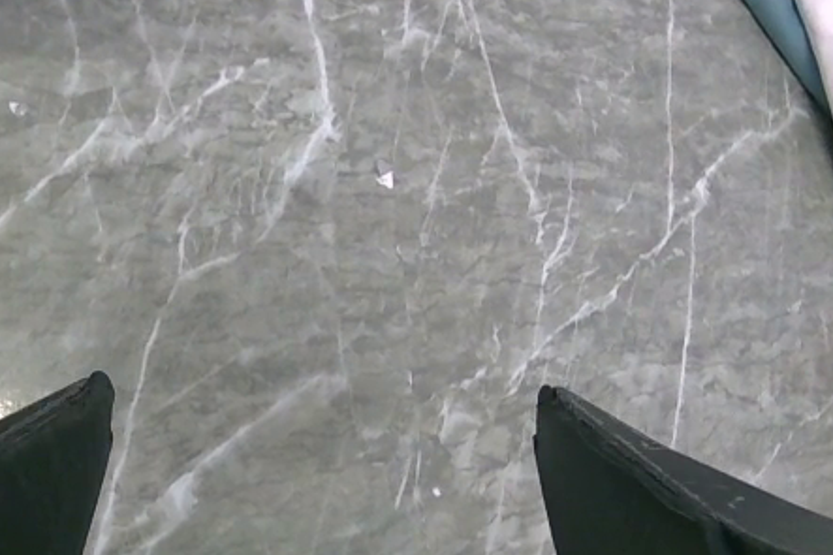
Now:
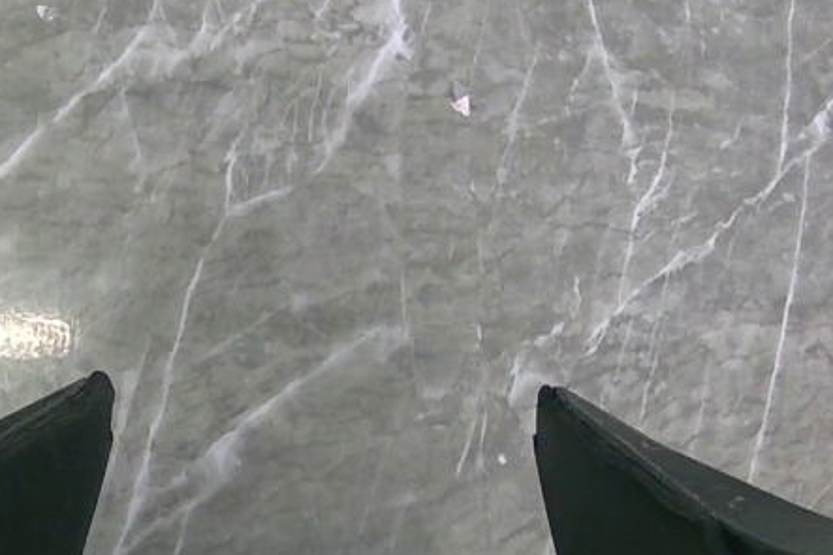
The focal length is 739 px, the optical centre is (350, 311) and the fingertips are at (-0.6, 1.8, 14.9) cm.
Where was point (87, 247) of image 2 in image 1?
[55, 310]
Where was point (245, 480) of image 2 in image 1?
[202, 517]
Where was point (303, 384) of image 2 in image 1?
[253, 428]
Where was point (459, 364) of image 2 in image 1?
[394, 406]
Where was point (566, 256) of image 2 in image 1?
[484, 308]
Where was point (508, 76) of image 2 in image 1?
[426, 154]
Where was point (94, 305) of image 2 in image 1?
[62, 362]
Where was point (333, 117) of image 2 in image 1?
[273, 192]
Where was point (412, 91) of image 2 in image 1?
[342, 168]
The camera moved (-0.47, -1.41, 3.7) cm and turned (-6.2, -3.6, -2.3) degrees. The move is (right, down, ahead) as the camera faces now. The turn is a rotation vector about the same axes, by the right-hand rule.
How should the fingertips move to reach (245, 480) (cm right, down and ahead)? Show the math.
Match in image 1: (202, 517)
Lens distortion: small
Without the rotation = (202, 517) rotated by (6.2, 3.6, 2.3) degrees = (246, 426)
Shift in y = 426 - 480 = -54 px
Pixels from centre = 426 - 311 = 115 px
Depth = (focal length * move down - pixels from centre * move ahead) / shift = (739 * (-1.41) - 115 * 3.7) / (-54) = (-1041.99 - 425.5) / (-54) = -1467.49 / (-54) = 27.2 cm
Right of the camera = (x - centre x) * depth / focal length = (245 - 350) * 27.2 / 739 = -3.9 cm
Down from the camera = (y - centre y) * depth / focal length = (480 - 311) * 27.2 / 739 = 6.2 cm
From the fingertips = (right, down, depth) - fingertips = (-3.9, 6.2, 27.2) - (-0.6, 1.8, 14.9) = (-3.3, 4.4, 12.3) cm
Between the fingers? no
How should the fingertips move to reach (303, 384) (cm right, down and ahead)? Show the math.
Match in image 1: (253, 428)
Lens distortion: small
Without the rotation = (253, 428) rotated by (6.2, 3.6, 2.3) degrees = (298, 344)
Shift in y = 344 - 384 = -40 px
Pixels from centre = 344 - 311 = 33 px
Depth = (focal length * move down - pixels from centre * move ahead) / shift = (739 * (-1.41) - 33 * 3.7) / (-40) = (-1041.99 - 122.1) / (-40) = -1164.09 / (-40) = 29.1 cm
Right of the camera = (x - centre x) * depth / focal length = (303 - 350) * 29.1 / 739 = -1.9 cm
Down from the camera = (y - centre y) * depth / focal length = (384 - 311) * 29.1 / 739 = 2.9 cm
From the fingertips = (right, down, depth) - fingertips = (-1.9, 2.9, 29.1) - (-0.6, 1.8, 14.9) = (-1.3, 1.1, 14.2) cm
Between the fingers? no
